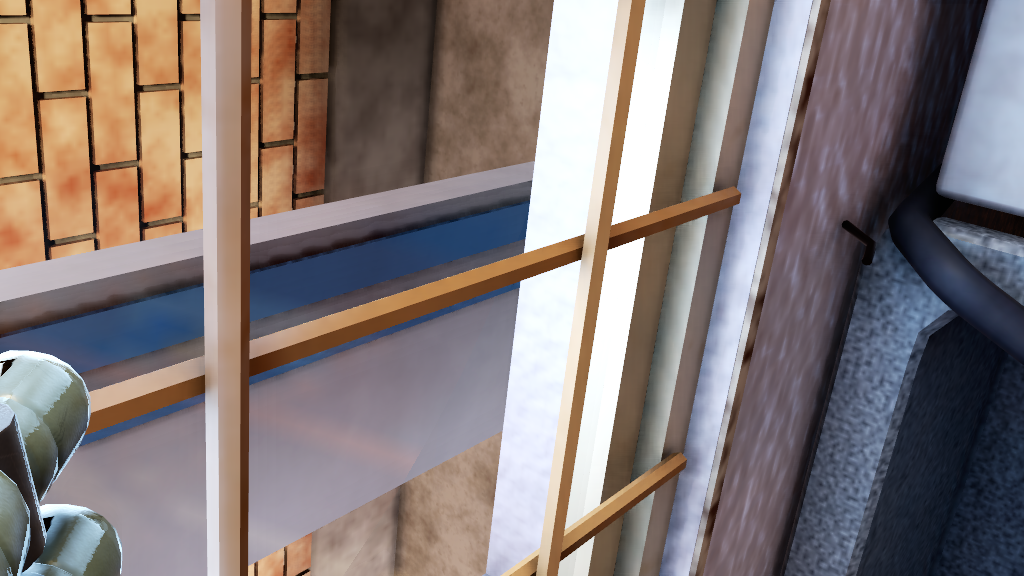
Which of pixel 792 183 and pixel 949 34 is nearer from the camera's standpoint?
pixel 792 183

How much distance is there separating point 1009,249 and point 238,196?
1.766 ft

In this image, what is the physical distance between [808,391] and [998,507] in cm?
32.3

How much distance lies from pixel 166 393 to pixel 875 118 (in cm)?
51.0

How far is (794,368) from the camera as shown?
648mm

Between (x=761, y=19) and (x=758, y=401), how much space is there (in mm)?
246

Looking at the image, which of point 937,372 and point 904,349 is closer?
point 904,349

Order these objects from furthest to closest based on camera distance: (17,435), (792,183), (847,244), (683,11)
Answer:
(847,244), (792,183), (683,11), (17,435)

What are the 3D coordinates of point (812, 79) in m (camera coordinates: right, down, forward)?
(0.159, -0.110, 0.500)

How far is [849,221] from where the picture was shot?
629mm

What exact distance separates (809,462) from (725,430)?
7.99 inches

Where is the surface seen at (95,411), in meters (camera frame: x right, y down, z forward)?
(-0.103, 0.031, 0.235)

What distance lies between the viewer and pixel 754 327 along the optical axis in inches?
21.62

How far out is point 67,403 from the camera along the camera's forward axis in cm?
11.9

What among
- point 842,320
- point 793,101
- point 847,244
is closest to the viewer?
point 793,101

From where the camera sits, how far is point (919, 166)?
73.8cm

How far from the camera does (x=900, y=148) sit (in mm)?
682

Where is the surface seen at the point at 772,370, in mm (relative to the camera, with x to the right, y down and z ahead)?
(168, 53, 612)

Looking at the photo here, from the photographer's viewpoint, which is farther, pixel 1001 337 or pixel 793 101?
pixel 1001 337

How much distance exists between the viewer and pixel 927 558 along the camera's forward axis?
2.939ft

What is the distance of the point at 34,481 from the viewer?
108 millimetres

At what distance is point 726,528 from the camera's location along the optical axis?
2.102ft

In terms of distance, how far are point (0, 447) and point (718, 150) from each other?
1.436 feet
